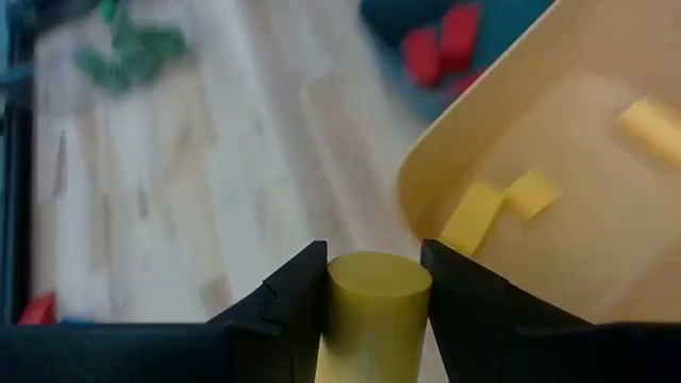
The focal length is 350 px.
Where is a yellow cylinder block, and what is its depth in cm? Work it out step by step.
Position in the image: (381, 282)
Opposite edges: (329, 315), (425, 324)
Size in the image = sqrt((425 - 329)^2 + (324 - 315)^2) = 96 px
Real size ≈ 2.4 cm
Depth = focal length * real size / size in the image = 350 * 2.4 / 96 = 8.8 cm
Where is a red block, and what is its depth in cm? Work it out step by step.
Position in the image: (458, 38)
Opposite edges: (441, 33), (476, 39)
Size in the image = sqrt((476 - 441)^2 + (39 - 33)^2) = 36 px
Real size ≈ 3.3 cm
Depth = focal length * real size / size in the image = 350 * 3.3 / 36 = 32.1 cm
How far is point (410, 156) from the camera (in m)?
0.246
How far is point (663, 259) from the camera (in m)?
0.266
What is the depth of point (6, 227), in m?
0.393
